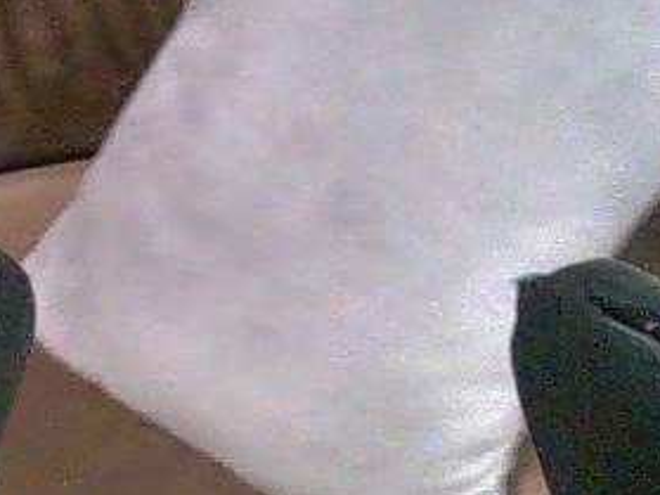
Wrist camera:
- How far from the camera would you say pixel (240, 176) is?
1: 44.0 cm 2: 17.7 cm 3: 11.2 cm 4: 27.9 cm
- 1
- Tell me the distance from the viewpoint to pixel (576, 223).
1: 67.3 cm 2: 42.3 cm
- 2
- what is distance of pixel (221, 53) to the camera
1: 22.8 cm 2: 44.1 cm
- 2
